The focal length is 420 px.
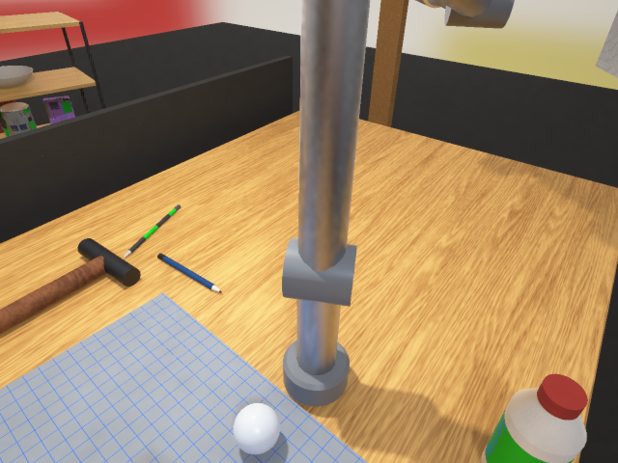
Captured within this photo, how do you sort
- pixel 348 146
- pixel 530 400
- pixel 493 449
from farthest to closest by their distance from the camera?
pixel 493 449
pixel 530 400
pixel 348 146

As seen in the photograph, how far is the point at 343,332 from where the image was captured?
1.671 ft

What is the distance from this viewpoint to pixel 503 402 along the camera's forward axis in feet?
1.433

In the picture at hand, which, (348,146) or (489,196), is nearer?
(348,146)

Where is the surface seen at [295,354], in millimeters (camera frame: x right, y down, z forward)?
(-14, 128, 437)

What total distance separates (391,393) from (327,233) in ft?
0.732

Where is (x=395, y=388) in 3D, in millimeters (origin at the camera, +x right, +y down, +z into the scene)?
(92, 168, 448)

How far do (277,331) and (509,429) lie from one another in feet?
0.874

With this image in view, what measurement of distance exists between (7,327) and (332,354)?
0.387 meters

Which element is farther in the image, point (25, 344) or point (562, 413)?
point (25, 344)

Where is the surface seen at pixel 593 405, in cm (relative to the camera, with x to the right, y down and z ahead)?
(78.4, 48.1, 115.5)

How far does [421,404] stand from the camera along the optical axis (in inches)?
17.05

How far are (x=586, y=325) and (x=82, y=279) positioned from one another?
650mm

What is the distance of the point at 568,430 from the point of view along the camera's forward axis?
1.005 ft

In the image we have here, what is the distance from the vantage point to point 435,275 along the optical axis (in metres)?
0.598

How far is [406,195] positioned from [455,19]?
1.257ft

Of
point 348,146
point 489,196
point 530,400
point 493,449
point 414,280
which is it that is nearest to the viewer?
point 348,146

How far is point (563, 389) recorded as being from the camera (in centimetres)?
31.0

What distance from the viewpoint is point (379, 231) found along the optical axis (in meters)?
0.682

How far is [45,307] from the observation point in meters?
0.525

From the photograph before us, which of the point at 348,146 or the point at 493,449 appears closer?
the point at 348,146

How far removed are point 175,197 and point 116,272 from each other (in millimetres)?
231

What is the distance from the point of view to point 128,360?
46.8cm
